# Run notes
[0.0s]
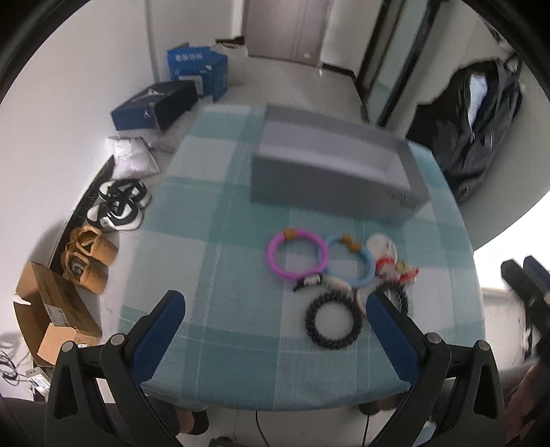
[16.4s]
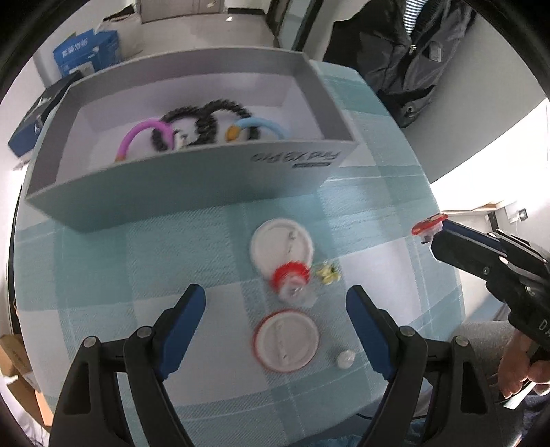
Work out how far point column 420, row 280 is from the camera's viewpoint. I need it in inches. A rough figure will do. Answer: Approx. 6 inches
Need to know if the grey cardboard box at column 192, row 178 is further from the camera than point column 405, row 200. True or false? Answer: False
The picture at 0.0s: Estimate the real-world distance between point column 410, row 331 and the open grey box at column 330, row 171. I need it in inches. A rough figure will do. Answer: Approx. 5 inches
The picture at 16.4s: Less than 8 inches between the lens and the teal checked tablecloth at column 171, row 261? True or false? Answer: True
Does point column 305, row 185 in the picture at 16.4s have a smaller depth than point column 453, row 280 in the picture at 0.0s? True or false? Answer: True
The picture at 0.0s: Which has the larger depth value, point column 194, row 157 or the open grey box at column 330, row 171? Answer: Point column 194, row 157
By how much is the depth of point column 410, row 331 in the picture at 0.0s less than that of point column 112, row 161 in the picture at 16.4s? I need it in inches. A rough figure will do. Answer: 2 inches
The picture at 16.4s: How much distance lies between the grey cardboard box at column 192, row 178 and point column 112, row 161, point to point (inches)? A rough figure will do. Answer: Approx. 4 inches
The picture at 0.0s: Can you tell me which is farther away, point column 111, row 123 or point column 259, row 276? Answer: Point column 111, row 123
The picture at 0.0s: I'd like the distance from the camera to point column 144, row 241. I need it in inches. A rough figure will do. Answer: Approx. 7 inches
